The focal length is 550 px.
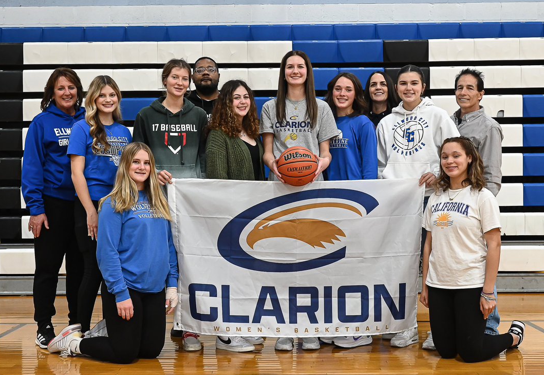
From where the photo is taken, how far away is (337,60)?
5601mm

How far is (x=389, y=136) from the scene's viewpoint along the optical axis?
3.26m

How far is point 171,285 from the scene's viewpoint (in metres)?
2.93

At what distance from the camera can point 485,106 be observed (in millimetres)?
5439

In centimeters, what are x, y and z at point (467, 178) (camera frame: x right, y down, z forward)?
(103, -5, 292)

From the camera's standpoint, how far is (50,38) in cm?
574

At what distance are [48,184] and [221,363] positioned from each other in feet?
4.76

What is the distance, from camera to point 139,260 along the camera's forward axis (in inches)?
111

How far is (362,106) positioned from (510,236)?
2875mm

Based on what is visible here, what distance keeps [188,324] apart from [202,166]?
35.9 inches

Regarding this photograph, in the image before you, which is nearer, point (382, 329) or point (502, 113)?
point (382, 329)

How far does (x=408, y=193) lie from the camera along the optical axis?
10.3 ft

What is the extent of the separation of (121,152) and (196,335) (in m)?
1.12

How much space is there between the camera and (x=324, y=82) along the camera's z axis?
18.0 ft

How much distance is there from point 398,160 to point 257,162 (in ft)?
2.72

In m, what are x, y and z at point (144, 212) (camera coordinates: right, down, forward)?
(-0.66, 0.13, 2.85)

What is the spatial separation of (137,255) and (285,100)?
1168 mm

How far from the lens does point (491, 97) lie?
544cm

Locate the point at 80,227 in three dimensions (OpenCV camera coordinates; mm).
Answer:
(-1077, 224, 3108)

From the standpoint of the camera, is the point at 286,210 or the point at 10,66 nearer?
the point at 286,210
